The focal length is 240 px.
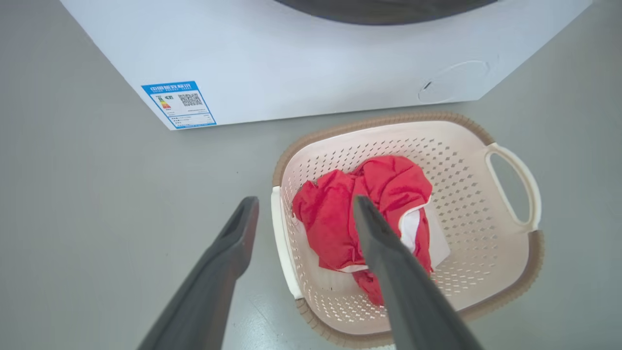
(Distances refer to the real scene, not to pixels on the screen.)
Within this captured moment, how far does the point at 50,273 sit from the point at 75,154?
190 millimetres

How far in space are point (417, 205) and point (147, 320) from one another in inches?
15.87

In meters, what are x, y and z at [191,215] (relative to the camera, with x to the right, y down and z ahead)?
(-0.186, 0.075, 0.374)

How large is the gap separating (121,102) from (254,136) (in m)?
0.25

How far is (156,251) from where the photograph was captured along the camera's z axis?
35.4 cm

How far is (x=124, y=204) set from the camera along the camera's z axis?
371 millimetres

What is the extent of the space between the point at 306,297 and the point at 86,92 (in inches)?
20.55

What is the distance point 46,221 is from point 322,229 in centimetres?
43.2

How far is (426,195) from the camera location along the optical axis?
31.7cm

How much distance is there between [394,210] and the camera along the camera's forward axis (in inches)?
12.31

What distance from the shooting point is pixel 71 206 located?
363 mm

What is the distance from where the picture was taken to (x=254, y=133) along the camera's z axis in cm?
42.2

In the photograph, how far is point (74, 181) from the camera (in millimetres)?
376

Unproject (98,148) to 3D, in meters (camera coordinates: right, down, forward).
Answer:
(-0.360, -0.032, 0.394)

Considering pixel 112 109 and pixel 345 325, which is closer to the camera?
pixel 345 325

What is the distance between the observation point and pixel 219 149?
409 mm

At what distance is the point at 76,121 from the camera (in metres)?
0.40

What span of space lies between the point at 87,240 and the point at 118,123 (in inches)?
7.81

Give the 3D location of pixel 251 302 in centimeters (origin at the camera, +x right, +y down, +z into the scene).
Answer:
(-8.4, 19.6, 34.2)

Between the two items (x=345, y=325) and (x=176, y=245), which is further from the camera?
(x=176, y=245)
